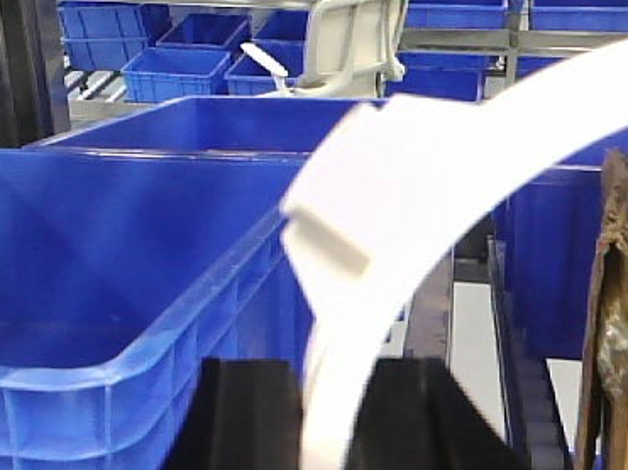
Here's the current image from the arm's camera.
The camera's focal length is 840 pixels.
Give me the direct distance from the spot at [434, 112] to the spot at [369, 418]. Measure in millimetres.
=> Roughly 39 mm in a straight line.
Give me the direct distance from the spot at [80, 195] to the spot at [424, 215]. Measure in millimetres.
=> Roughly 660 mm in a straight line.
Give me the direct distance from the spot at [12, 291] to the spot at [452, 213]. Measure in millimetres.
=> Roughly 694 mm in a straight line.
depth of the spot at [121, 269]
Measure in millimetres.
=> I'd estimate 734 mm.
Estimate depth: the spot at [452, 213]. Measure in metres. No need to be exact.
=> Estimated at 0.10 m.
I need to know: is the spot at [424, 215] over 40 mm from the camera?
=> yes
